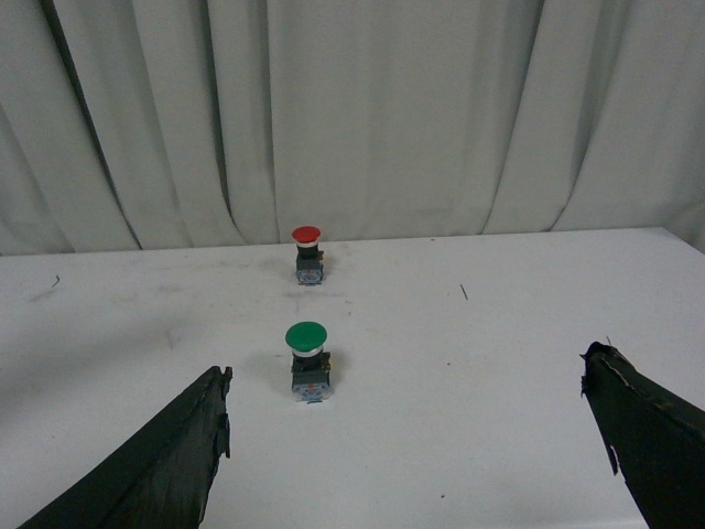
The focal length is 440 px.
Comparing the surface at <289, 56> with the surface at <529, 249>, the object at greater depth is the surface at <529, 249>.
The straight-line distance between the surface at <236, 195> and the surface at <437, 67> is 13 inches.
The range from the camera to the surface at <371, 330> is 21 inches.
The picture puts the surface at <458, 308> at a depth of 22 inches.
